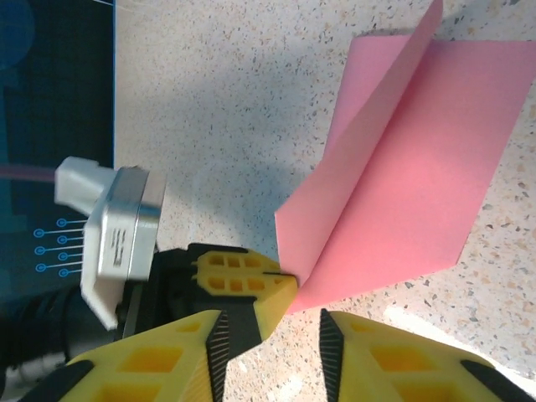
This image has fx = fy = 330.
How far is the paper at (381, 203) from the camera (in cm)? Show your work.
Real size ≈ 15.0 cm
Edge pixels: (339, 298), (453, 42)
Size in pixels = √((453 - 339)² + (298 - 42)²) = 280 px
Depth = focal length × real size / size in pixels = 330 × 15.0 / 280 = 17.7 cm
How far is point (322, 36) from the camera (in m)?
0.206
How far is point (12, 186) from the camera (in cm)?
59.6
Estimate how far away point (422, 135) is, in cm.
15.9
